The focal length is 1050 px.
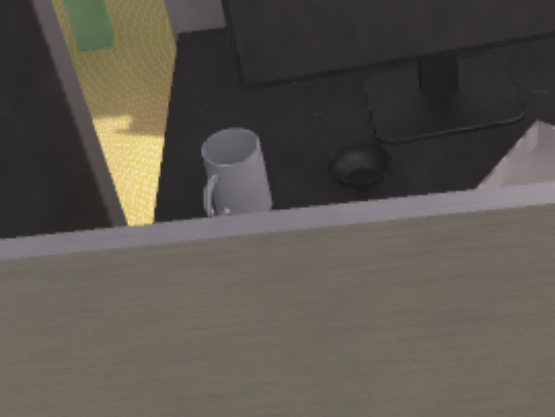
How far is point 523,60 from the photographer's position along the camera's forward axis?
1616 millimetres

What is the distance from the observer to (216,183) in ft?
4.579

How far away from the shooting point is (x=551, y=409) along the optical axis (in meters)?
0.793

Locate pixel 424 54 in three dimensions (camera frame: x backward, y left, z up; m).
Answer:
(-1.508, -0.212, 0.222)

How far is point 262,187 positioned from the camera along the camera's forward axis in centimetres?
141.4

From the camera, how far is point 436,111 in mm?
1539

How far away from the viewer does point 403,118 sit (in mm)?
1539

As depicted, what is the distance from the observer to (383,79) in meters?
1.617

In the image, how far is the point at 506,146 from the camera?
1474 mm

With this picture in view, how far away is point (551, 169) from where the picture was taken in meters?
1.421
